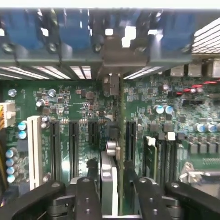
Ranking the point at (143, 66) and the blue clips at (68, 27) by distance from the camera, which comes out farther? point at (143, 66)
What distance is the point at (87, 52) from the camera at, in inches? 3.2
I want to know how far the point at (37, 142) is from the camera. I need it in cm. 18.1
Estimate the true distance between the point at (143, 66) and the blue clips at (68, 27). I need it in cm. 4.3
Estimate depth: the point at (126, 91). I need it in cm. 19.5
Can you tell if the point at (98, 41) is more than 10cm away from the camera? no
